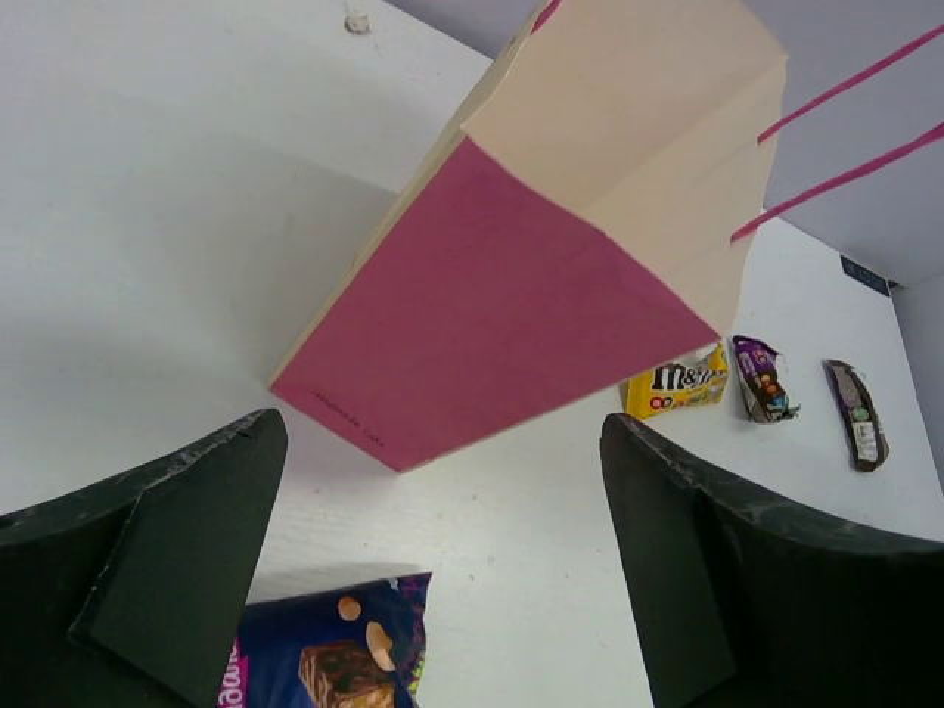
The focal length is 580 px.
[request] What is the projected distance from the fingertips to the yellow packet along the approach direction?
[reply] 23.7 cm along the approach axis.
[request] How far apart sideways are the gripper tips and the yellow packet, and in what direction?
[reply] From here, 21.6 cm right.
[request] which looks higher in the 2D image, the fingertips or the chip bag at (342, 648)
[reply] In the 2D image, the fingertips appear higher than the chip bag at (342, 648).
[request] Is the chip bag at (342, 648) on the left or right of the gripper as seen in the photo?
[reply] That's left.
